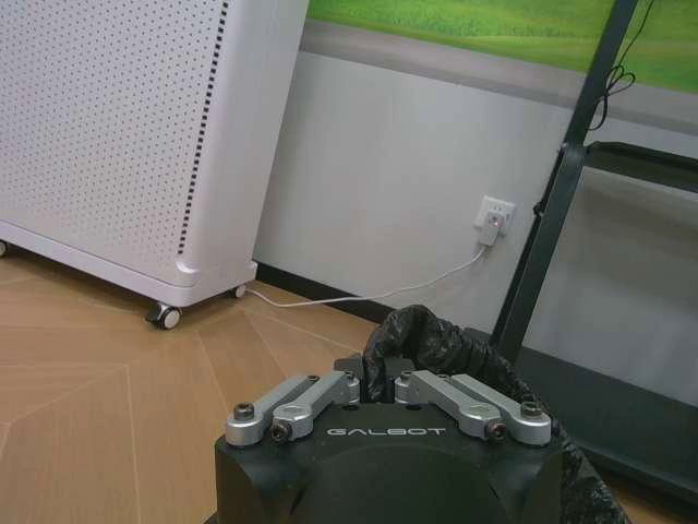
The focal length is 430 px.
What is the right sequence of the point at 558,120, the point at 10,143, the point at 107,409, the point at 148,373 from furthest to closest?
the point at 558,120, the point at 10,143, the point at 148,373, the point at 107,409

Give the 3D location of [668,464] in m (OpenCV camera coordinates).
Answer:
(0.548, 0.339, 0.737)

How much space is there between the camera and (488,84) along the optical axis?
1089 mm

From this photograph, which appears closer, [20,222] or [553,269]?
[20,222]

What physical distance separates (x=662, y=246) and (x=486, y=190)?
440 millimetres

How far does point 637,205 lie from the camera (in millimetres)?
1043

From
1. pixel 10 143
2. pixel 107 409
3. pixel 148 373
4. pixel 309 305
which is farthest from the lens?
pixel 309 305

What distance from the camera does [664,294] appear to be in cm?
105.8

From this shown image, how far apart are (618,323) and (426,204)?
0.582 m

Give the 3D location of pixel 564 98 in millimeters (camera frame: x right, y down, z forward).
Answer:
(524, -416, 1047)

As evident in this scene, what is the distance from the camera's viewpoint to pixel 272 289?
129.7cm

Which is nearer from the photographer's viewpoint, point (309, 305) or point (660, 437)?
point (660, 437)

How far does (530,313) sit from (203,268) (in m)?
0.684

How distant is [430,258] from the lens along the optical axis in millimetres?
1201

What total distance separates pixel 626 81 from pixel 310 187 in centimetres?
83.8

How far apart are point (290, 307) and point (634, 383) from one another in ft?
3.062

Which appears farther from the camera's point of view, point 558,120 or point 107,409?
point 558,120

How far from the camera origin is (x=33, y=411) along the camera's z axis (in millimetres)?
586

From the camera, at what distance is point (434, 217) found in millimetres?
1180

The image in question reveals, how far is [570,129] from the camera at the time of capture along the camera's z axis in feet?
3.108

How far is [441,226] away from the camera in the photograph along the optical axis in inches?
46.39

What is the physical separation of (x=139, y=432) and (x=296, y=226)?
794 millimetres

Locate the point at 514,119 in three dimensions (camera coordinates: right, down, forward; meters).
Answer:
(0.414, -0.378, 1.086)
